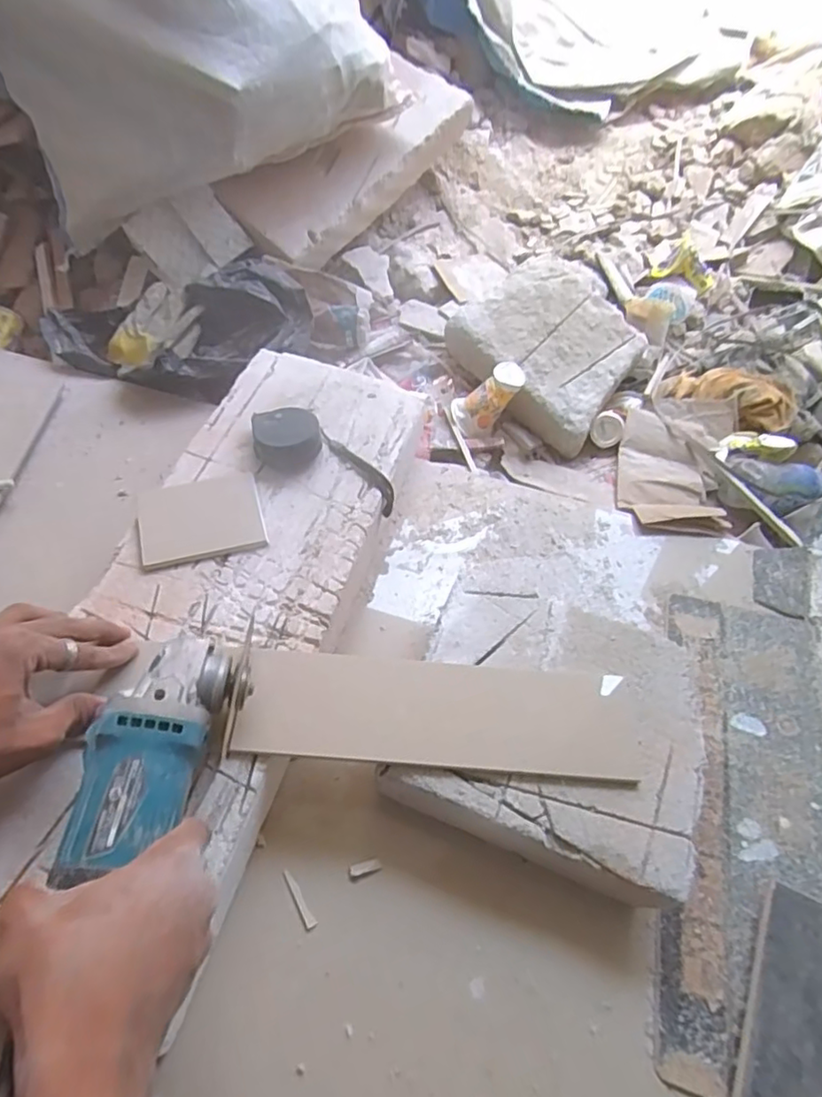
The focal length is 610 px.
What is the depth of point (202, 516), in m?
0.55
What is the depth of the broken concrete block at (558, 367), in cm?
84.7
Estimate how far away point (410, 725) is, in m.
0.47
